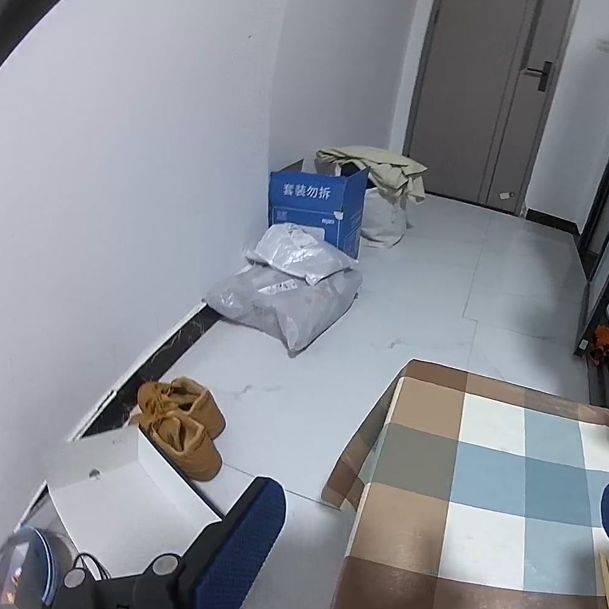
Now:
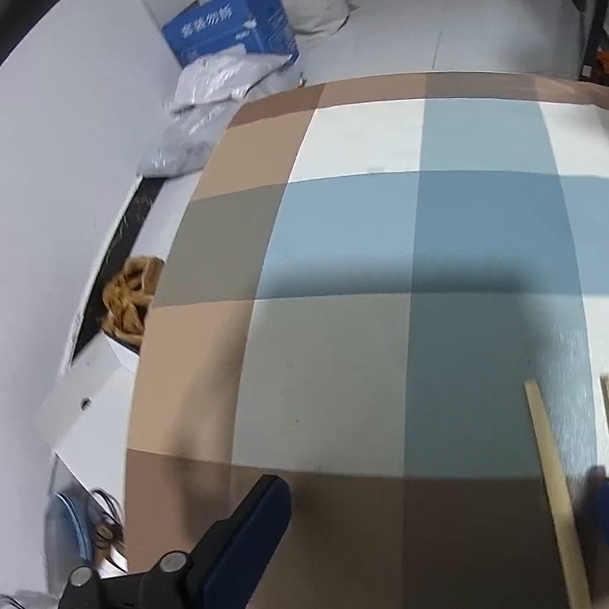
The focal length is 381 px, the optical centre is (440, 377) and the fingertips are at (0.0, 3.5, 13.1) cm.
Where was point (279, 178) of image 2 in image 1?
[452, 435]
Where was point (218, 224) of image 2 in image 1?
[416, 448]
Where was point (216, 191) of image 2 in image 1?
[410, 424]
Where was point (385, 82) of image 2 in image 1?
[502, 387]
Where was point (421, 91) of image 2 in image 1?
[521, 401]
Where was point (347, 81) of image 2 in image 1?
[480, 375]
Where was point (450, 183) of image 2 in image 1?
[539, 467]
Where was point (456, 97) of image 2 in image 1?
[539, 411]
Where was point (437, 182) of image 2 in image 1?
[533, 465]
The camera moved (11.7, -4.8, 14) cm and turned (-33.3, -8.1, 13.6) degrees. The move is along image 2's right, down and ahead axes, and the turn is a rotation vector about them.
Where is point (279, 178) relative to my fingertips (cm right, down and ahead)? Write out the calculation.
Same point in image 1: (452, 435)
Lens distortion: too large to triangulate
Depth by eye ≈ 14.6 cm
Right of the camera ≈ -7.4 cm
Down from the camera ≈ -9.1 cm
From the fingertips = (right, down, depth) − fingertips = (-7.4, -9.1, 14.6) − (0.0, 3.5, 13.1) = (-7.4, -12.6, 1.5) cm
Would closing now pinch that exact spot? no
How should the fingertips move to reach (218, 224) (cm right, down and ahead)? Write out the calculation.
Same point in image 1: (416, 448)
Lens distortion: too large to triangulate
Depth by eye ≈ 14.1 cm
Right of the camera ≈ -10.1 cm
Down from the camera ≈ -7.0 cm
From the fingertips = (right, down, depth) − fingertips = (-10.1, -7.0, 14.1) − (0.0, 3.5, 13.1) = (-10.1, -10.5, 1.0) cm
Would closing now pinch that exact spot? no
